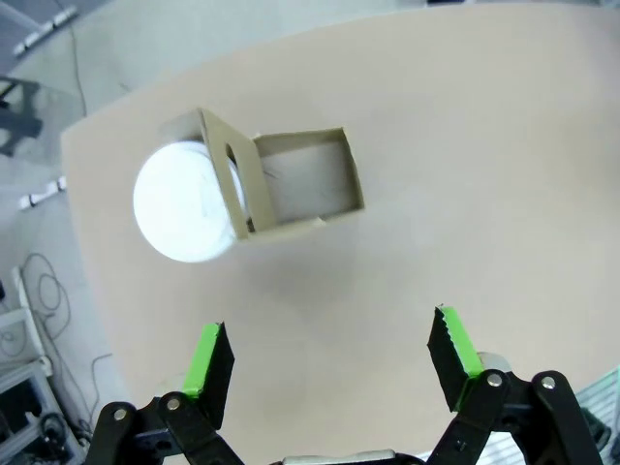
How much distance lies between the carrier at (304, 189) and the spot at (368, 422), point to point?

32.1 centimeters

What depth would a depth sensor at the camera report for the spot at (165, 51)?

133.8 centimeters

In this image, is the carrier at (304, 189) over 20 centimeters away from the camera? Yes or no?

yes

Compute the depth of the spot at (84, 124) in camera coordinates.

43.2 centimeters

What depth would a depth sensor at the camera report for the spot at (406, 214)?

40.6 centimeters

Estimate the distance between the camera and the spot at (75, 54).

138.2 centimeters

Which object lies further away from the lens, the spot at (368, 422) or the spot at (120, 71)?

the spot at (120, 71)

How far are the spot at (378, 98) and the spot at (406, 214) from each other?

14.5 centimeters

